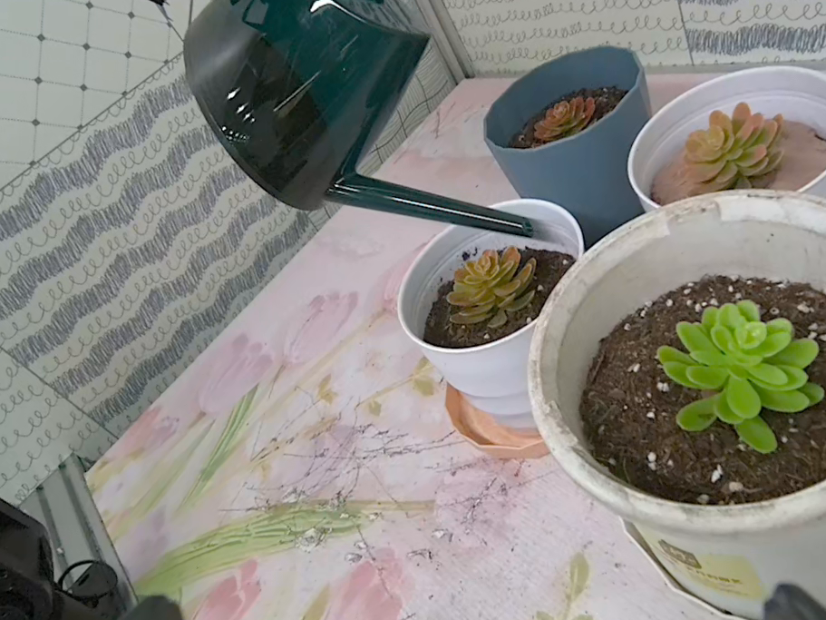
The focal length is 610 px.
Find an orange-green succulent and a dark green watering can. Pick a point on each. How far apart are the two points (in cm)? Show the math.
Orange-green succulent: pixel (492, 282), depth ≈ 40.7 cm
Dark green watering can: pixel (305, 44), depth ≈ 40.7 cm
Gap in the image plane ≈ 19.4 cm
Depth gap = 40.7 - 40.7 = 0.0 cm
Straight-line distance = √(gap in the image plane² + depth gap²) = √(19.4² + 0.0²) = 19.4 cm
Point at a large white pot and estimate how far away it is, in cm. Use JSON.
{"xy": [801, 555], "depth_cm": 23.6}
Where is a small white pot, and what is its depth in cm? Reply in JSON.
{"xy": [486, 369], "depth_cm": 37.0}
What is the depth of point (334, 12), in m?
0.398
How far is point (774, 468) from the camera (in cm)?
24.8
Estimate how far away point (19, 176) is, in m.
0.636
